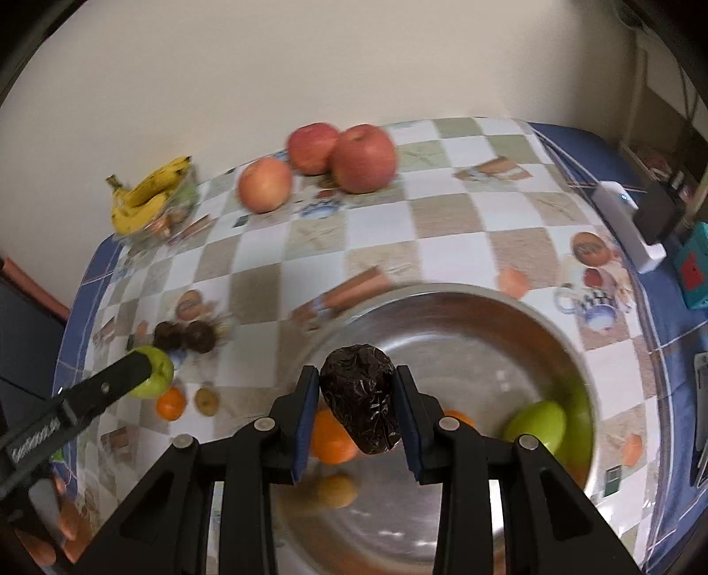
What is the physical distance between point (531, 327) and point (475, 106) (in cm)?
36.6

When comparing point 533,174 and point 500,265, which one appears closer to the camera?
point 500,265

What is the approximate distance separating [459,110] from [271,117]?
29.6cm

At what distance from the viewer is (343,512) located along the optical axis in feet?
0.51

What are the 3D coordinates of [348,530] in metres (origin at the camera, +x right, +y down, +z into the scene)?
(-0.003, 0.166, 0.147)

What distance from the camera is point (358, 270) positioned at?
0.24 meters

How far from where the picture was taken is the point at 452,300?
18.5 cm

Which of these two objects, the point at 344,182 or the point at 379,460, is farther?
the point at 344,182

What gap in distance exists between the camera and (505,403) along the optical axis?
0.17 metres

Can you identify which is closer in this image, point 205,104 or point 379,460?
point 379,460

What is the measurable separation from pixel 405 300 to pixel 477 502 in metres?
0.15

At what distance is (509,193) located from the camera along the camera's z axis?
9.52 inches

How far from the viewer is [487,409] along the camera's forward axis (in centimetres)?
16.9

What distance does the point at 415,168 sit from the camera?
302 millimetres

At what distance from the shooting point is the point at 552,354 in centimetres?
15.1

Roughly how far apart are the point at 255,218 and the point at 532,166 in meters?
0.37

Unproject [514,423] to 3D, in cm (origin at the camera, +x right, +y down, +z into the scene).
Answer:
(10.5, 7.7, 14.1)
